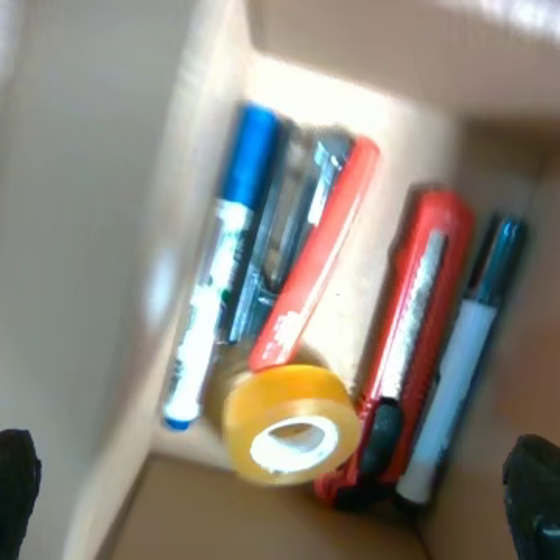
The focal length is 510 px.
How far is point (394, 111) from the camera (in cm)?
20.1
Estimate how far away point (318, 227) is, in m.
0.204
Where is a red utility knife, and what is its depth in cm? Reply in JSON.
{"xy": [419, 333], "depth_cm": 21.6}
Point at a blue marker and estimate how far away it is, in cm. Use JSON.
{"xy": [229, 234], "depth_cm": 20.6}
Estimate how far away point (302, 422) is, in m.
0.213
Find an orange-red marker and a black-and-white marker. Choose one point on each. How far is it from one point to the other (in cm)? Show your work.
Orange-red marker: at (313, 251), depth ≈ 20.4 cm
Black-and-white marker: at (469, 350), depth ≈ 21.2 cm
Gap across the image ≈ 7.8 cm
Depth gap = 21.2 − 20.4 = 0.8 cm
Straight-line distance = √(gap across the image² + depth gap²) = √(7.8² + 0.8²) = 7.8 cm
